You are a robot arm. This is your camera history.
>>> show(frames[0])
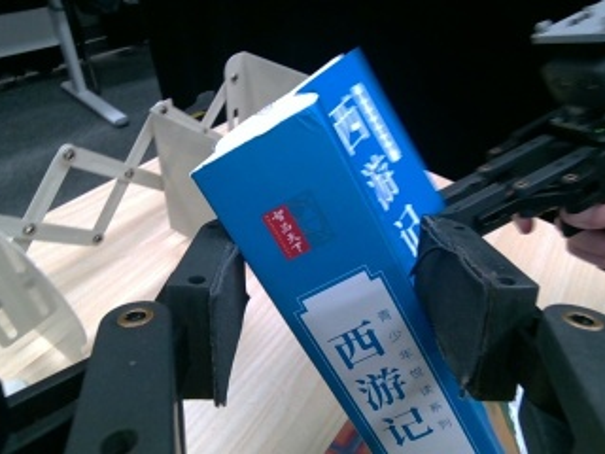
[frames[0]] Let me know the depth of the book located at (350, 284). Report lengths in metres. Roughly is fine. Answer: 0.10 m
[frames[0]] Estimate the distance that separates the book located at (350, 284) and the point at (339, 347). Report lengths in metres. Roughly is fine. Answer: 0.02 m
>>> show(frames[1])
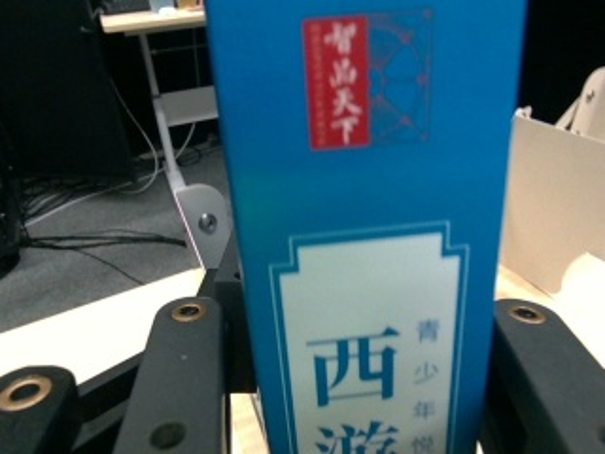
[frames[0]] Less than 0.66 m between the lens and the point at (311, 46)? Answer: No
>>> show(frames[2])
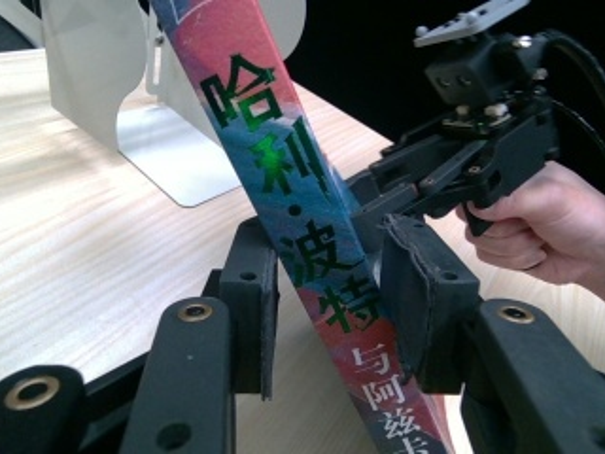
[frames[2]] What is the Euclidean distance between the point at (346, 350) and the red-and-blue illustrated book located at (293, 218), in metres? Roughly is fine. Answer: 0.04 m
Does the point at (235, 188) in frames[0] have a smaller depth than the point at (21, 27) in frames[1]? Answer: Yes
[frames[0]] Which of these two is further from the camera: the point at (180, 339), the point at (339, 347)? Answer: The point at (339, 347)
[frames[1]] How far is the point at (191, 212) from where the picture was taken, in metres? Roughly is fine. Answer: 0.20 m
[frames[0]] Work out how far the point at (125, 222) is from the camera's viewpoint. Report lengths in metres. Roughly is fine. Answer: 0.45 m
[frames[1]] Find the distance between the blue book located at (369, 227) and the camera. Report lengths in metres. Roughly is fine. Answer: 0.05 m
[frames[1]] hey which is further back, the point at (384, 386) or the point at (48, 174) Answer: The point at (48, 174)
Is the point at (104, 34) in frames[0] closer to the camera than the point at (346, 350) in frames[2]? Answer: No
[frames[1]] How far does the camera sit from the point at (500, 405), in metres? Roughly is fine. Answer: 0.07 m
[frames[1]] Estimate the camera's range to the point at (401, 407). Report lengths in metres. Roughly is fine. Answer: 0.07 m
